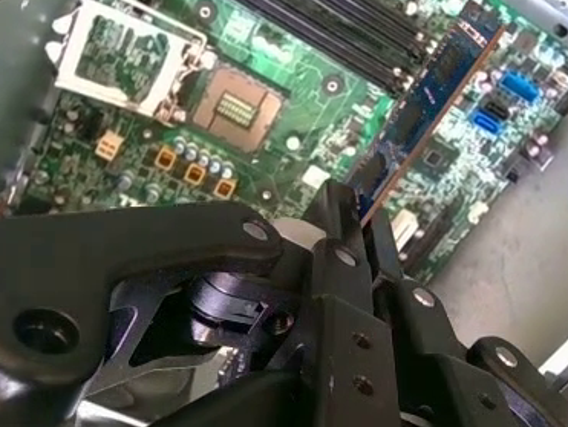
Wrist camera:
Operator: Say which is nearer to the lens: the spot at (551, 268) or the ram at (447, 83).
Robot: The ram at (447, 83).
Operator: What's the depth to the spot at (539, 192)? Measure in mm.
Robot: Roughly 324 millimeters.
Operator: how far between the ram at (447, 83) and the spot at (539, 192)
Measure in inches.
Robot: Roughly 8.2 inches.
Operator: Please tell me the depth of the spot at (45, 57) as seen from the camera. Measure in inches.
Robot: Roughly 12.4 inches.
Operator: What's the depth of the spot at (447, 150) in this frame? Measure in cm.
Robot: Roughly 34.3 centimeters.
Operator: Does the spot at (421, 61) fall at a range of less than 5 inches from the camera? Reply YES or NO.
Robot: NO.
